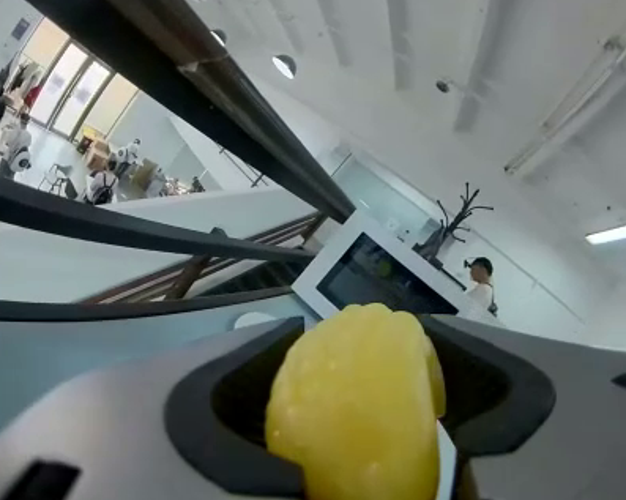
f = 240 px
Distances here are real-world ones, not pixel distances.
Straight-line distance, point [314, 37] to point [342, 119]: 199 centimetres.
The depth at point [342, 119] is 443 centimetres.
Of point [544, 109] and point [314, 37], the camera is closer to point [544, 109].
